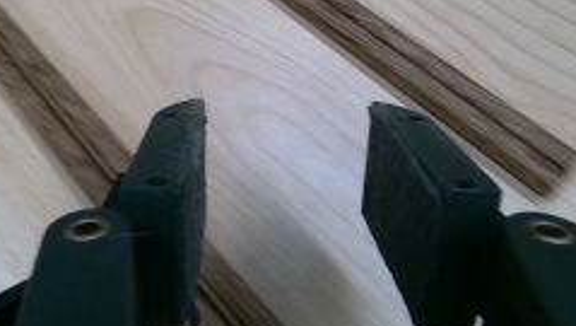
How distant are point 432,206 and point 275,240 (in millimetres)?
59

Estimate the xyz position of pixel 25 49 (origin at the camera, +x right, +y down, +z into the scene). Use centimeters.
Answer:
(-7.9, -3.4, 14.9)

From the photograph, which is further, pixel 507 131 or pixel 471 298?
pixel 507 131

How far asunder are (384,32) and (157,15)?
6.9cm

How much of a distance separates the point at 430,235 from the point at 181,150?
0.04 meters

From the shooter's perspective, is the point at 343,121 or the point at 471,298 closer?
the point at 471,298

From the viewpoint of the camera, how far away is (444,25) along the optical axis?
0.530 feet

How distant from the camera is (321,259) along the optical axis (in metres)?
0.13

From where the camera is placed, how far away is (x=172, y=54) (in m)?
0.15

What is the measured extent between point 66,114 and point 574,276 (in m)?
0.12

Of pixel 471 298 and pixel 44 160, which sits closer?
pixel 471 298

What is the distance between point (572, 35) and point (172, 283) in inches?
5.73

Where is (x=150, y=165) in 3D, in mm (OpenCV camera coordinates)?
(-21, 0, 78)

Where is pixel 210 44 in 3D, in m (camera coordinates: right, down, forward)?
(-0.023, -0.035, 0.154)

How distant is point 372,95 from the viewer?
149mm

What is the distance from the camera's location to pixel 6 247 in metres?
0.12

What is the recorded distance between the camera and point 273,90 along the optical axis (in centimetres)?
14.8

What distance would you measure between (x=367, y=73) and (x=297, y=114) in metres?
0.03

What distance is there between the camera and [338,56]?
154mm

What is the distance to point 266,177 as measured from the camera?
13.5 centimetres

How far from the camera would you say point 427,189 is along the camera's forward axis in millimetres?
77
